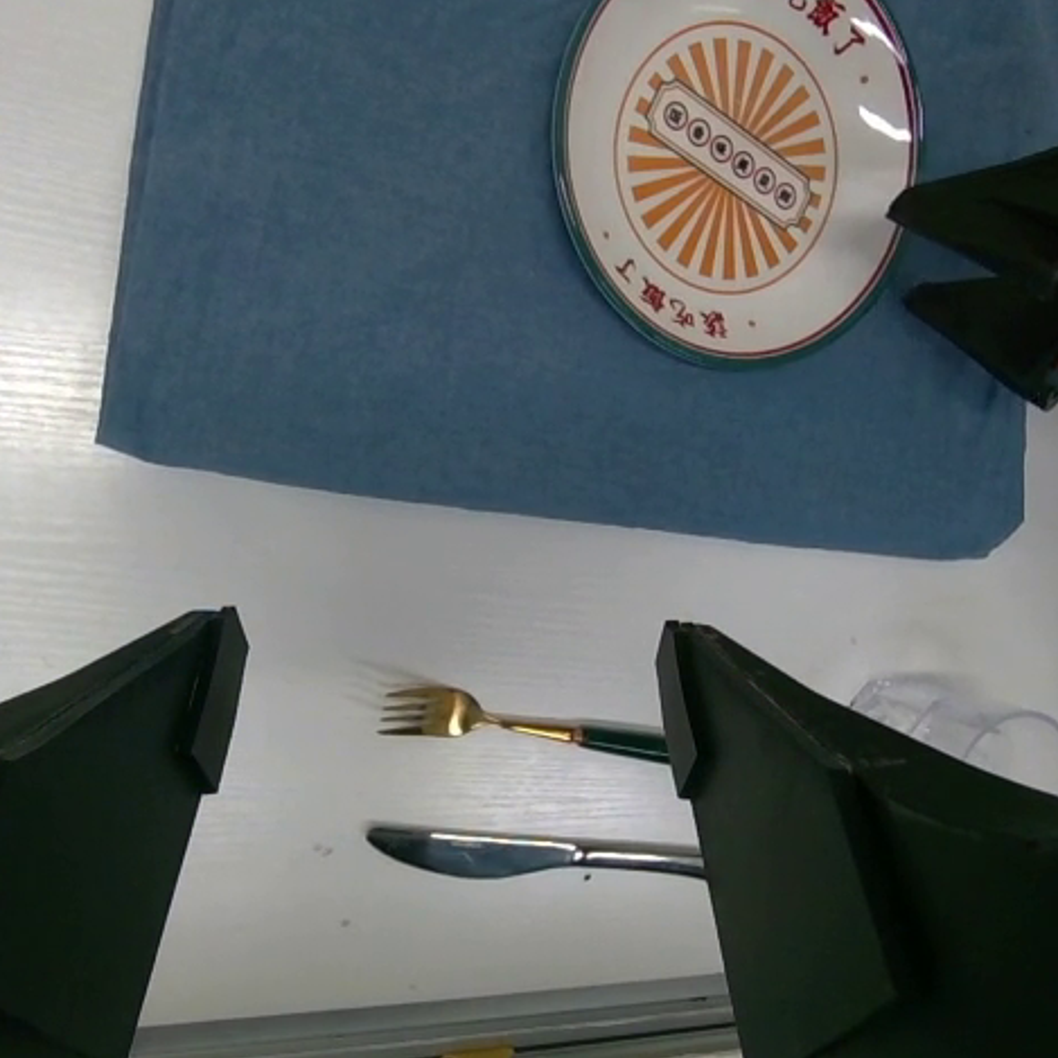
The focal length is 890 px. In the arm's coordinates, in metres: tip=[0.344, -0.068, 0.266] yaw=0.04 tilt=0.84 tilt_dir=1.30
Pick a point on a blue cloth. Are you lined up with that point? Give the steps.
Blue cloth: pixel (357, 305)
Going straight down, the gripper lands at: (283, 523)
Error right in the image ≈ 0.032 m
Error up in the image ≈ 0.094 m
Image right, in the arm's axes = (cos(yaw), sin(yaw)) = (cos(0.04), sin(0.04)) = (0.999, 0.040)
Image up, in the arm's axes = (-sin(yaw), cos(yaw)) = (-0.040, 0.999)
Move = error right · image right + error up · image up = 0.032 · (0.999, 0.040) + 0.094 · (-0.040, 0.999) = (0.028, 0.095) m
New position = tip + move = (0.344, -0.068) + (0.028, 0.095) = (0.372, 0.027) m
Length of the move = √(0.028² + 0.095²) = 0.099 m
Lined up (within 0.02 m)? 0.099 ≥ 0.02, so no
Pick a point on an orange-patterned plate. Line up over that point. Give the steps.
Orange-patterned plate: pixel (738, 136)
Going straight down, the gripper lands at: (283, 523)
Error right in the image ≈ 0.216 m
Error up in the image ≈ 0.184 m
Image right, in the arm's axes = (cos(yaw), sin(yaw)) = (cos(0.04), sin(0.04)) = (0.999, 0.040)
Image up, in the arm's axes = (-sin(yaw), cos(yaw)) = (-0.040, 0.999)
Move = error right · image right + error up · image up = 0.216 · (0.999, 0.040) + 0.184 · (-0.040, 0.999) = (0.208, 0.192) m
New position = tip + move = (0.344, -0.068) + (0.208, 0.192) = (0.552, 0.124) m
Length of the move = √(0.208² + 0.192²) = 0.283 m
Already lined up (within 0.02 m)? 0.283 ≥ 0.02, so no
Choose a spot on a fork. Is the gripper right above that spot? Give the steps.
Fork: pixel (431, 709)
Going straight down, the gripper lands at: (283, 523)
Error right in the image ≈ 0.067 m
Error up in the image ≈ -0.091 m
Image right, in the arm's axes = (cos(yaw), sin(yaw)) = (cos(0.04), sin(0.04)) = (0.999, 0.040)
Image up, in the arm's axes = (-sin(yaw), cos(yaw)) = (-0.040, 0.999)
Move = error right · image right + error up · image up = 0.067 · (0.999, 0.040) + (-0.091) · (-0.040, 0.999) = (0.071, -0.088) m
New position = tip + move = (0.344, -0.068) + (0.071, -0.088) = (0.415, -0.156) m
Length of the move = √(0.071² + (-0.088)²) = 0.113 m
Lined up (within 0.02 m)? 0.113 ≥ 0.02, so no
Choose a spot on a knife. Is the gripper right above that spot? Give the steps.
Knife: pixel (472, 856)
Going straight down, the gripper lands at: (283, 523)
Error right in the image ≈ 0.088 m
Error up in the image ≈ -0.167 m
Image right, in the arm's axes = (cos(yaw), sin(yaw)) = (cos(0.04), sin(0.04)) = (0.999, 0.040)
Image up, in the arm's axes = (-sin(yaw), cos(yaw)) = (-0.040, 0.999)
Move = error right · image right + error up · image up = 0.088 · (0.999, 0.040) + (-0.167) · (-0.040, 0.999) = (0.095, -0.163) m
New position = tip + move = (0.344, -0.068) + (0.095, -0.163) = (0.439, -0.231) m
Length of the move = √(0.095² + (-0.163)²) = 0.189 m
Lined up (within 0.02 m)? 0.189 ≥ 0.02, so no
